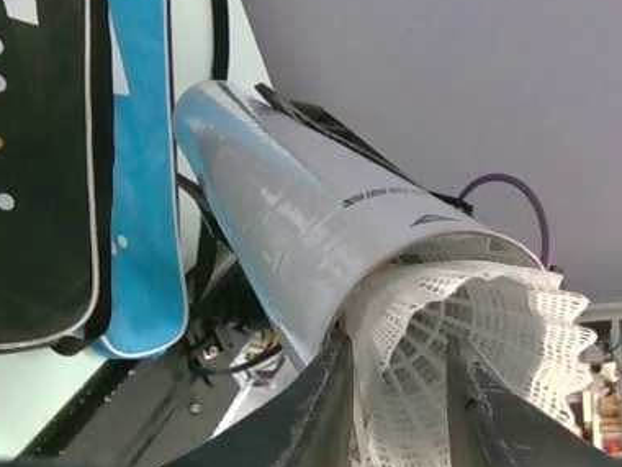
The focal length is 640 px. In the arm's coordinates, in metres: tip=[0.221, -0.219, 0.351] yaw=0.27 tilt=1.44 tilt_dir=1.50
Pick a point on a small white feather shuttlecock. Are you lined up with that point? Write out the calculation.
Small white feather shuttlecock: at (509, 308)
Going straight down, the gripper lands at: (396, 344)
Gap right in the image: about 0.020 m
Gap up in the image: about 0.011 m
Image right, in the arm's axes = (cos(yaw), sin(yaw)) = (cos(0.27), sin(0.27)) = (0.964, 0.267)
Image up, in the arm's axes = (-sin(yaw), cos(yaw)) = (-0.267, 0.964)
Move = gap right * image right + gap up * image up = 0.020 * (0.964, 0.267) + 0.011 * (-0.267, 0.964) = (0.016, 0.016) m
Goal = tip + move = (0.221, -0.219) + (0.016, 0.016) = (0.237, -0.203) m
Length of the move = sqrt(0.016^2 + 0.016^2) = 0.023 m
Lined up (within 0.02 m)? 0.023 >= 0.02, so no
